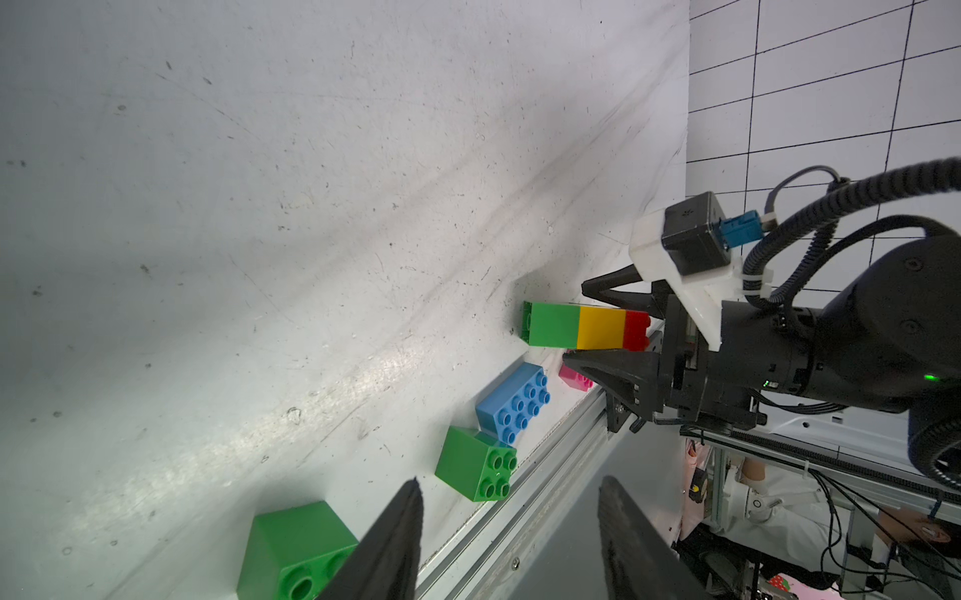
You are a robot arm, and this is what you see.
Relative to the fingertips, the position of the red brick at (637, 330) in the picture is higher.
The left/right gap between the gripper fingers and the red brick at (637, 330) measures 11.2 cm to the right.
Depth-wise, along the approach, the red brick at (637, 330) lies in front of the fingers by 16.8 cm.
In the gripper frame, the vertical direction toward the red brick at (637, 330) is down.
